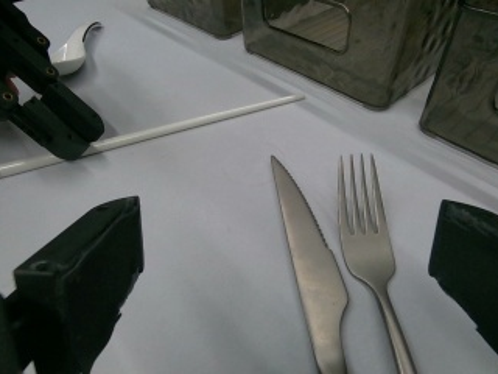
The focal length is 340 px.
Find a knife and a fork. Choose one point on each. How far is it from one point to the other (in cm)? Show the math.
Knife: pixel (324, 296), depth ≈ 14.8 cm
Fork: pixel (363, 223), depth ≈ 17.3 cm
Offset across the image ≈ 3.9 cm
Depth offset = 17.3 - 14.8 = 2.5 cm
Total distance = sqrt(offset across the image^2 + depth offset^2) = sqrt(3.9^2 + 2.5^2) = 4.6 cm
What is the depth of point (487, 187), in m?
0.18
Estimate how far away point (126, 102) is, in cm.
27.1
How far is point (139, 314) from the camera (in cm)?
15.2
